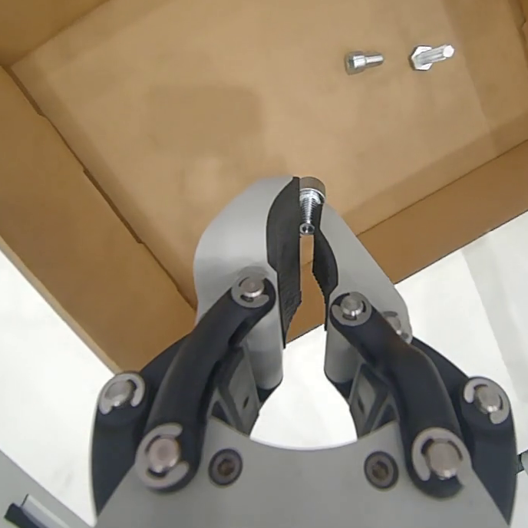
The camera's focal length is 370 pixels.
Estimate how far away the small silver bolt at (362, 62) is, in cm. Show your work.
Physical span ≈ 2.4 cm
Endpoints: (344, 64), (383, 60)
Apparent span = √((383 - 344)² + (64 - 60)²) = 39 px
Distance from the camera = focal length · physical span / apparent span = 370 · 2.4 / 39 = 22.8 cm
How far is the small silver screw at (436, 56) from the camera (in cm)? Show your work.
Physical span ≈ 2.6 cm
Endpoints: (409, 58), (452, 56)
Apparent span = √((452 - 409)² + (58 - 56)²) = 43 px
Distance from the camera = focal length · physical span / apparent span = 370 · 2.6 / 43 = 22.4 cm
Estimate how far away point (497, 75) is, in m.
0.237
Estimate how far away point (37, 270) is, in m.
0.179
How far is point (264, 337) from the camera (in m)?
0.090
